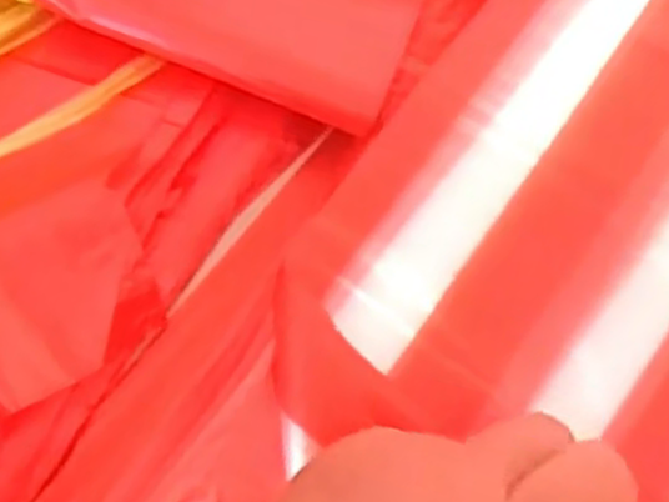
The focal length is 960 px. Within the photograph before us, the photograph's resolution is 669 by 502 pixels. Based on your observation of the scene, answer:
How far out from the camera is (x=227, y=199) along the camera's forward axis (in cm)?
43.1

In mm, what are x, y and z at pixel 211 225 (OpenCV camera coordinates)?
(-55, -11, 425)

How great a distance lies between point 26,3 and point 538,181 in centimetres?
23.9

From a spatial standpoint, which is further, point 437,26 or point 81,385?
point 437,26

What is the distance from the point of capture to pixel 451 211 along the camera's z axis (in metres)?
0.394

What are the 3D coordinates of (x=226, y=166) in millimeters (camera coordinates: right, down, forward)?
(-49, -38, 432)

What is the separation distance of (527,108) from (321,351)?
0.446 ft

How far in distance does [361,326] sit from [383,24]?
0.152 m

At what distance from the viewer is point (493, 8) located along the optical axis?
0.429 meters

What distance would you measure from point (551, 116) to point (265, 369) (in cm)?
15.8

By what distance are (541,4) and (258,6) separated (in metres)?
0.127

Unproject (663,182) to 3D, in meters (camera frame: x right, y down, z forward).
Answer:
(0.130, -0.028, 0.404)

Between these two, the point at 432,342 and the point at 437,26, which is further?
the point at 437,26

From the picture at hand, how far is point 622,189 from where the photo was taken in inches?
15.83

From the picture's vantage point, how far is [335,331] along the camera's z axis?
14.65 inches

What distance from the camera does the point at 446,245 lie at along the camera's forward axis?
15.40 inches

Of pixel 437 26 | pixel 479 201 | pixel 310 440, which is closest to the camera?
pixel 310 440

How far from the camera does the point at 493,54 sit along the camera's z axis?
41.7 centimetres

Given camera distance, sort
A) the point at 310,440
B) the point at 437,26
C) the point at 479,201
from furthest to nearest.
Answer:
the point at 437,26
the point at 479,201
the point at 310,440

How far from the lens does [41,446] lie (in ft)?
1.239

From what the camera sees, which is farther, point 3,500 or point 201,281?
point 201,281

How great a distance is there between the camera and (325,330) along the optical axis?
0.371m

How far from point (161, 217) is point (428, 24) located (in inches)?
6.13
